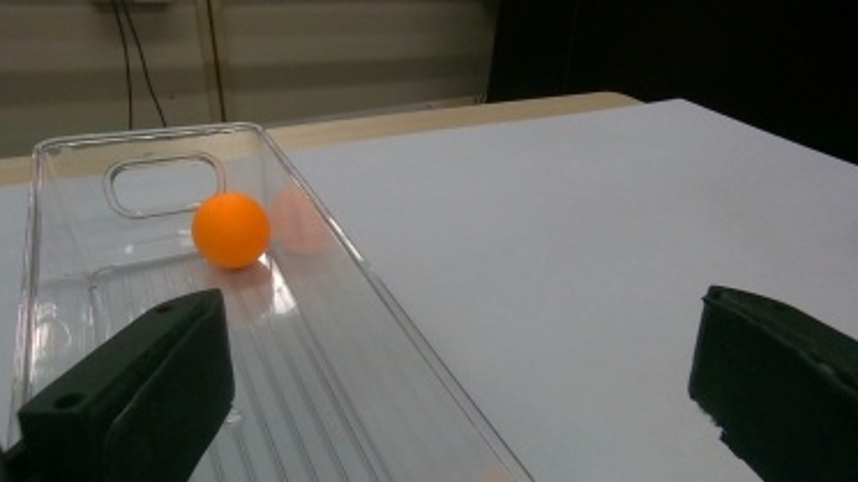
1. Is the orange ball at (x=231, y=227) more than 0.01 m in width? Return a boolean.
True
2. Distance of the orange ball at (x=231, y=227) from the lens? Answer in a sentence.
From where the picture was taken, the orange ball at (x=231, y=227) is about 0.26 m away.
